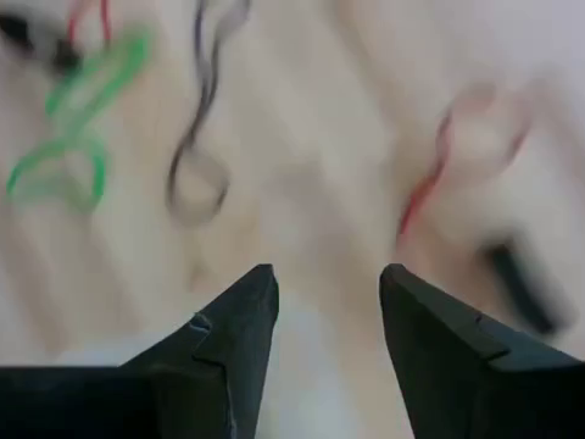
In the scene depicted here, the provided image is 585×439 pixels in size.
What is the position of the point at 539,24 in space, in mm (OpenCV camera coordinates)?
(135, -106, 213)

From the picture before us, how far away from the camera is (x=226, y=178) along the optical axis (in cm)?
23.1

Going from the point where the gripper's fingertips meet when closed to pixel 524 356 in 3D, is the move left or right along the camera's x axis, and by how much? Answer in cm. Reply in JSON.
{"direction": "right", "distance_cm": 2.4}

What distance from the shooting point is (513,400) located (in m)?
0.05

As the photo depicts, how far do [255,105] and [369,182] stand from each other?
3.15 inches

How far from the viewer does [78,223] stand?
0.795 feet

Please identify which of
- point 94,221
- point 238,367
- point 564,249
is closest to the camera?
point 238,367

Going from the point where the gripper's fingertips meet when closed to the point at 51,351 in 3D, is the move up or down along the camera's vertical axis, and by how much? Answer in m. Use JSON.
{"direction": "down", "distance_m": 0.062}

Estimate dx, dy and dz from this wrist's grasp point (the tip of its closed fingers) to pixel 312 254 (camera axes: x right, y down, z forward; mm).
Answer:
(0, 2, 113)

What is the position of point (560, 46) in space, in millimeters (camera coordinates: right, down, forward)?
(145, -93, 210)

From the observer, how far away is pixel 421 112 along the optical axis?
0.716 ft

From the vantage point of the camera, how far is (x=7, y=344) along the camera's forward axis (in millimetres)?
244

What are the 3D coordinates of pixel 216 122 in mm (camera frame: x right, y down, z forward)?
(-45, -57, 234)

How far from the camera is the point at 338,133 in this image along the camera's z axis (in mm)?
224

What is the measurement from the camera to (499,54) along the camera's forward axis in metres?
0.21

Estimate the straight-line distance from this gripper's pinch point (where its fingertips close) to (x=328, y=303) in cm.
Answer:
11.4

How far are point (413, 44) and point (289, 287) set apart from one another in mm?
153

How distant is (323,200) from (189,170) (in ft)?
0.27

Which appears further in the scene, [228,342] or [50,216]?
[50,216]

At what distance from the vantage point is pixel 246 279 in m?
0.09

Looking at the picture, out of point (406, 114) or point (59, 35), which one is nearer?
point (406, 114)

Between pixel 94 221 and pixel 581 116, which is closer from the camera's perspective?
pixel 581 116

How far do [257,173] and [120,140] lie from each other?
89 millimetres

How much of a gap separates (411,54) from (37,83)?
0.761 ft

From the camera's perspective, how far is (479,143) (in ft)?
0.70

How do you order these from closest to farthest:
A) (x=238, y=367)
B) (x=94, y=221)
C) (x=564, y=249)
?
(x=238, y=367)
(x=564, y=249)
(x=94, y=221)

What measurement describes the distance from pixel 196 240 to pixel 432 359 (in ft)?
0.58
